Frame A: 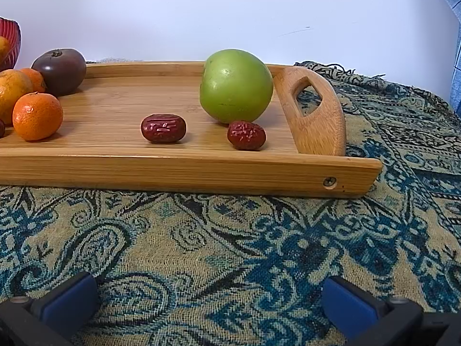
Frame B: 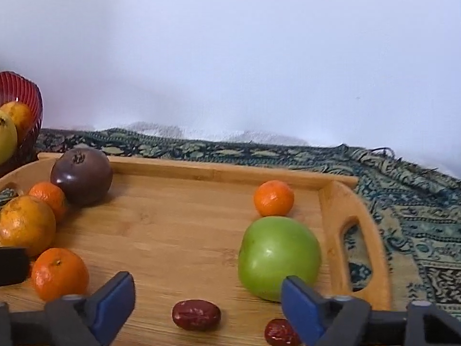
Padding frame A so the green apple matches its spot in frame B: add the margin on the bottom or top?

top

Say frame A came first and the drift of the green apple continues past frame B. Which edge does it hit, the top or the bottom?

the bottom

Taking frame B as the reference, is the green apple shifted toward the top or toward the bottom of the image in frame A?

toward the top

